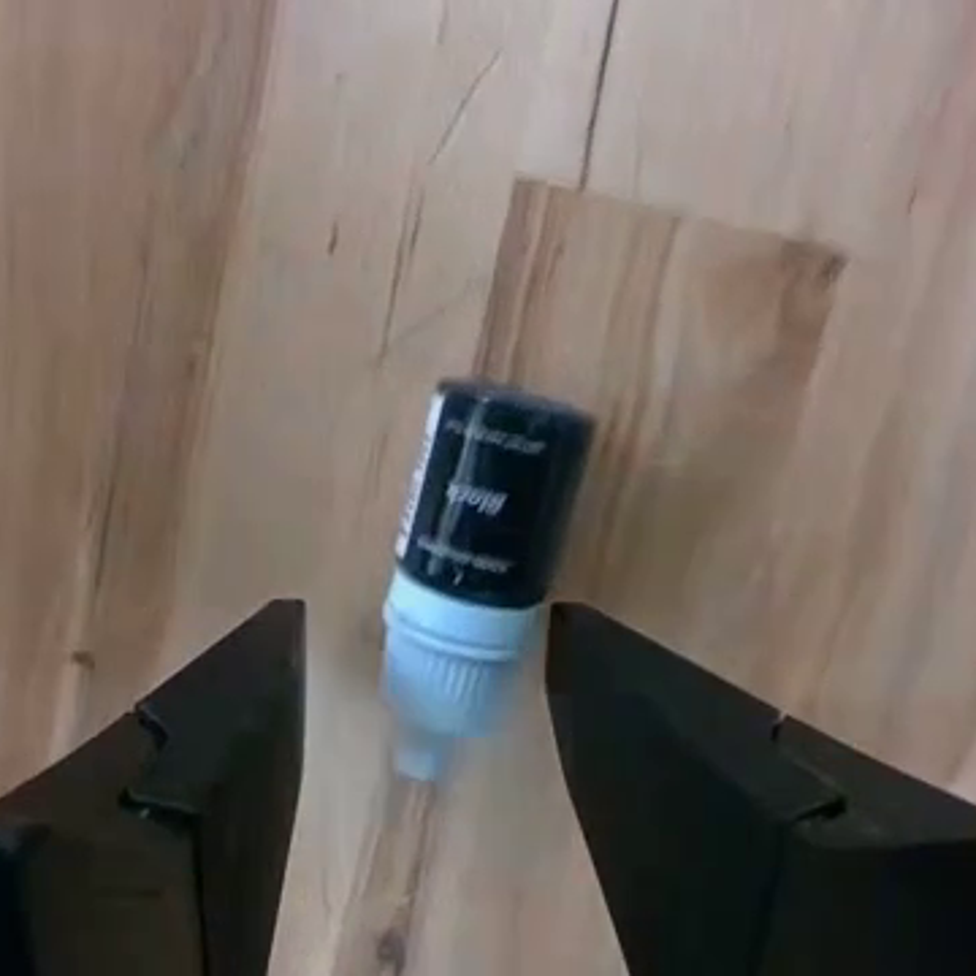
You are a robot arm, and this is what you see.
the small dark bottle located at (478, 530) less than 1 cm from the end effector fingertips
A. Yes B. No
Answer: B. No
